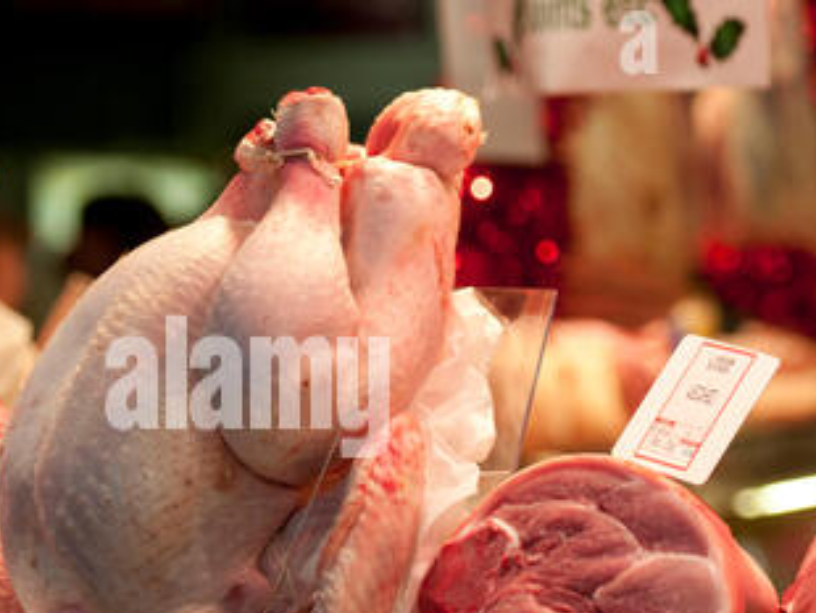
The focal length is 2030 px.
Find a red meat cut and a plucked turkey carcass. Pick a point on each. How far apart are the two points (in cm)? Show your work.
Red meat cut: pixel (593, 593), depth ≈ 110.4 cm
Plucked turkey carcass: pixel (254, 485), depth ≈ 114.5 cm
Difference across the image ≈ 19.4 cm
Depth difference = 114.5 - 110.4 = 4.1 cm
Total distance = sqrt(difference across the image^2 + depth difference^2) = sqrt(19.4^2 + 4.1^2) = 19.8 cm
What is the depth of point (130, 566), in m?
1.123
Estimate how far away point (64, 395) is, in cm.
115.4
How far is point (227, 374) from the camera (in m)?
1.121
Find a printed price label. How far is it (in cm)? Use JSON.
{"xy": [696, 409], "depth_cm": 114.7}
